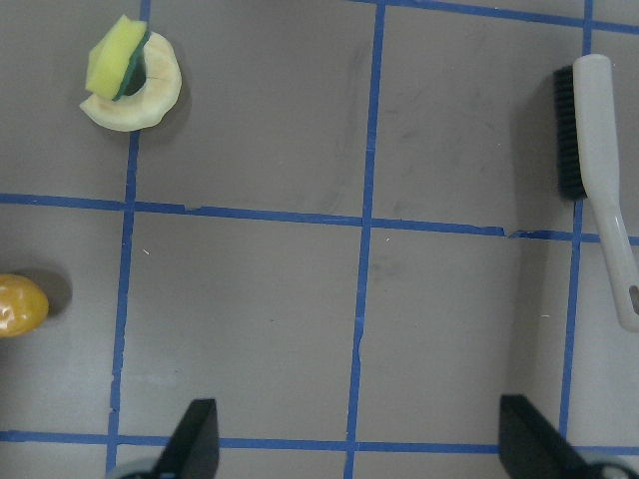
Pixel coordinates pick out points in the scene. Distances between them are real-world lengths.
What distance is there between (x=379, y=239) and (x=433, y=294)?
85 mm

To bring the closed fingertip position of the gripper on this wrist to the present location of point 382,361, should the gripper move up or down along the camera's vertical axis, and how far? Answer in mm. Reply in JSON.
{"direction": "down", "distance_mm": 75}

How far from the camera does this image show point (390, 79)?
496 mm

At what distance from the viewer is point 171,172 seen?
1.553ft

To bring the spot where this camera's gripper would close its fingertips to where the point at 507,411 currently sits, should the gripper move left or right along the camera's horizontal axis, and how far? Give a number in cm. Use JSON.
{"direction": "right", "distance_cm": 4.4}

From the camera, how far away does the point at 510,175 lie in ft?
1.673

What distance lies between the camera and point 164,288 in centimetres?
47.4

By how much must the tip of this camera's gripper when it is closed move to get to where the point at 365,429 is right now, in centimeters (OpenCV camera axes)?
(3.2, 14.7, 33.5)

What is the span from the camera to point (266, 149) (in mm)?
483

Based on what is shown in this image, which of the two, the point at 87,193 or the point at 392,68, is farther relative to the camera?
the point at 392,68

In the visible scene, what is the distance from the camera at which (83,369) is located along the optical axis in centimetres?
46.8

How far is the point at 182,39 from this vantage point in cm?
47.3

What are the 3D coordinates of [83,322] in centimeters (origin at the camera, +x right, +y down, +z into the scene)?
(-24.6, 8.8, 46.8)

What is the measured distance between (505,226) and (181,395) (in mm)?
392

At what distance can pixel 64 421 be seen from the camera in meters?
0.467

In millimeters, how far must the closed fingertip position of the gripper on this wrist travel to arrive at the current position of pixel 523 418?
55

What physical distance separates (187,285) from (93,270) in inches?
3.71

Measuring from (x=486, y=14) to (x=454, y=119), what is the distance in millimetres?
122

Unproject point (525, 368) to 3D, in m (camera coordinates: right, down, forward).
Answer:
(0.222, 0.147, 0.512)

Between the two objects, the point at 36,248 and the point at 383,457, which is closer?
the point at 36,248

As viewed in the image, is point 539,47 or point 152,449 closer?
point 152,449

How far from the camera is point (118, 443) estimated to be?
47.1 centimetres

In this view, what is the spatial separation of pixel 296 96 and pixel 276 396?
0.317 metres

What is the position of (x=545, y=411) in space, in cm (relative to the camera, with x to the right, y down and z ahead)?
(24.6, 19.6, 51.4)

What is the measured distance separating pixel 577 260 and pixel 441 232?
16.1cm
